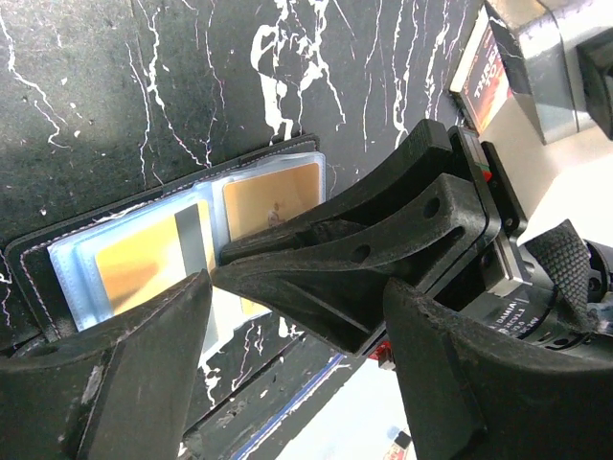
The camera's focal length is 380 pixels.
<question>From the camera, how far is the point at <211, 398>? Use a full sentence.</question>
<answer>The point at <211, 398> sits 237 millimetres from the camera.</answer>
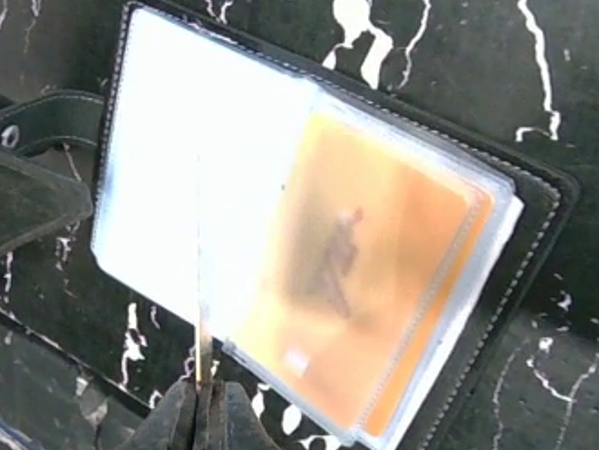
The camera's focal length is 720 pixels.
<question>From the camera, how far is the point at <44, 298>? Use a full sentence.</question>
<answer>The point at <44, 298> sits 316 millimetres from the camera.</answer>
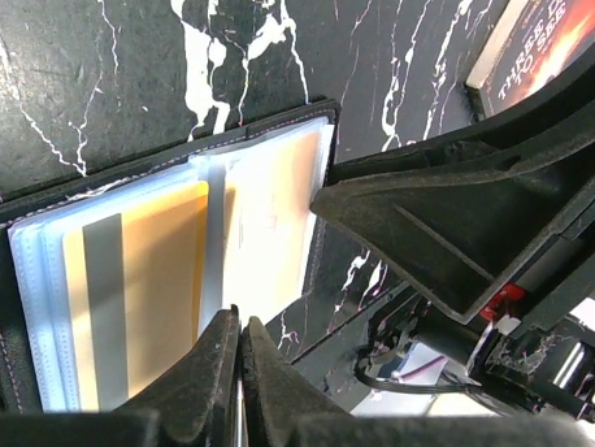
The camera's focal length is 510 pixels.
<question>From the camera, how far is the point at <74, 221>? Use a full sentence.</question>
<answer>The point at <74, 221> sits 127 millimetres from the camera.</answer>
